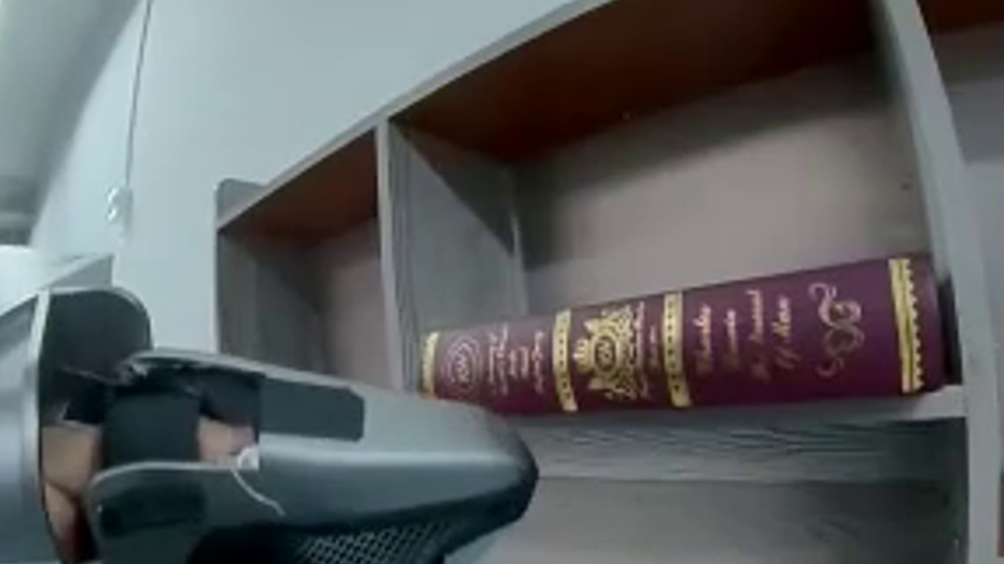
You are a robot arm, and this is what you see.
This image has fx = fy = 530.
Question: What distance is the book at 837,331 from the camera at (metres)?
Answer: 0.155 metres

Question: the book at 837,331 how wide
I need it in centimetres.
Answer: 4.0 centimetres

